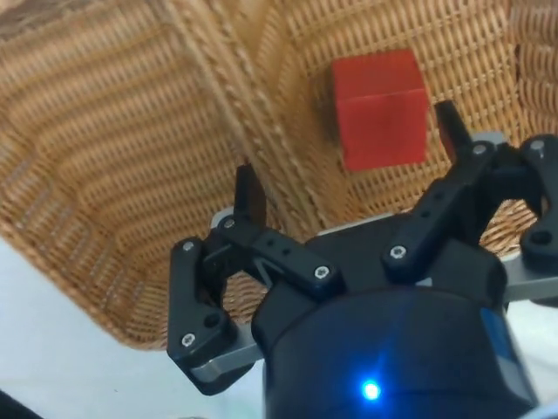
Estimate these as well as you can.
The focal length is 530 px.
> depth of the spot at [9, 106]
0.352 metres
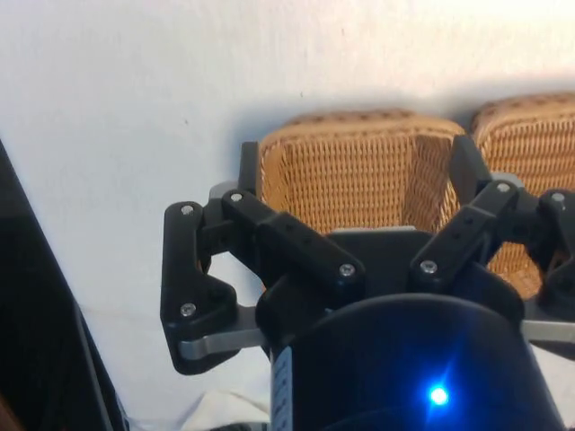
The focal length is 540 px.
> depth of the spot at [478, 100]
0.535 metres
